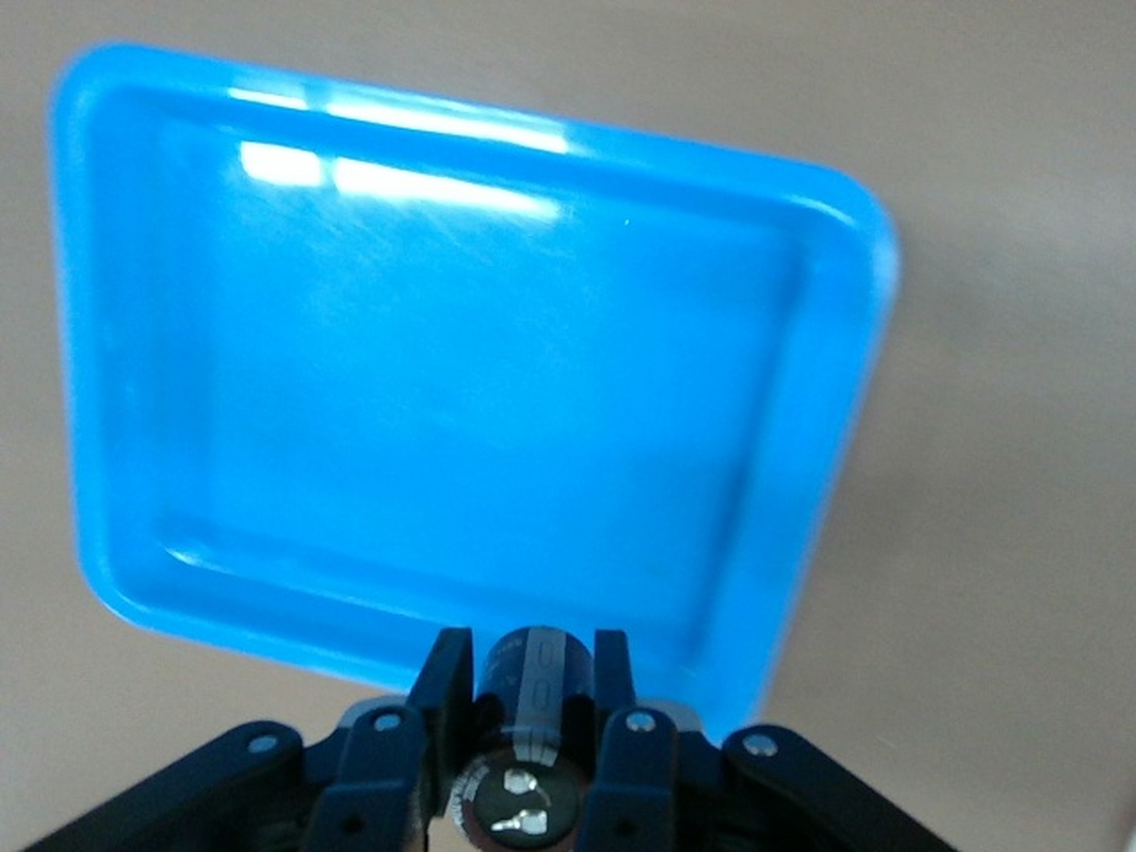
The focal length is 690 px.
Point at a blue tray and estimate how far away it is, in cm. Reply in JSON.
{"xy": [419, 362], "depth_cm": 31.0}
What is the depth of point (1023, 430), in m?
0.290
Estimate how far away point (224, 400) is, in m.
0.327
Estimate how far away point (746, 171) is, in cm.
24.3
